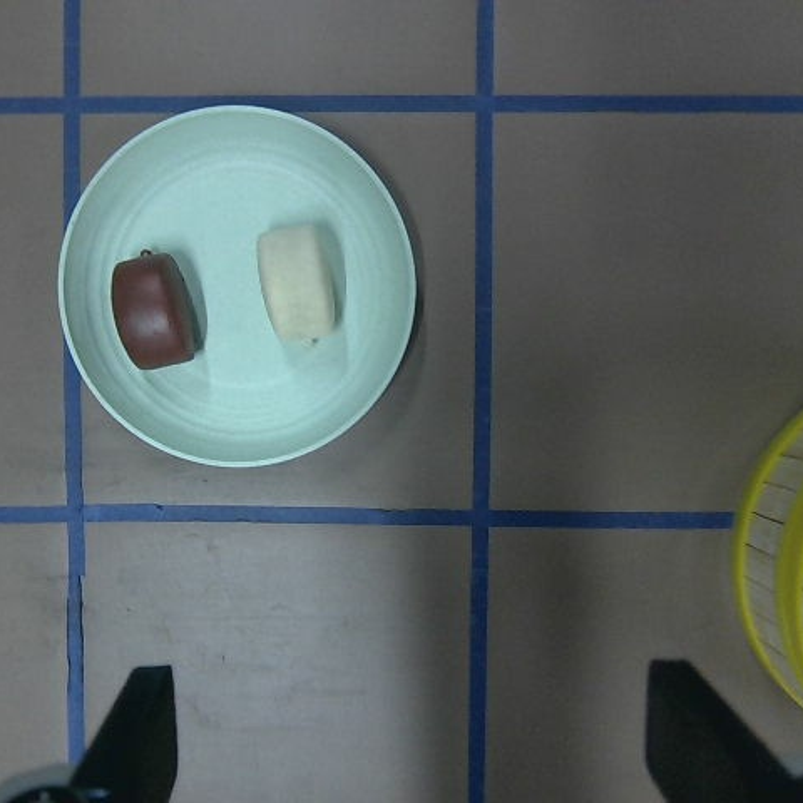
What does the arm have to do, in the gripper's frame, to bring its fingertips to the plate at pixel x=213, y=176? 89 millimeters left / 158 millimeters up / 306 millimeters forward
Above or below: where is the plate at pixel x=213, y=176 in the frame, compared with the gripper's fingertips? above
